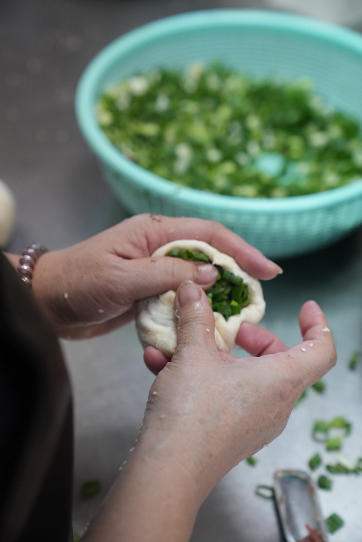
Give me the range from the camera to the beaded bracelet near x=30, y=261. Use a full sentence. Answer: Along the camera's viewing axis, the beaded bracelet near x=30, y=261 is 16.6 in out.
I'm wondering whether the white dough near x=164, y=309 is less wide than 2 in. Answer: No
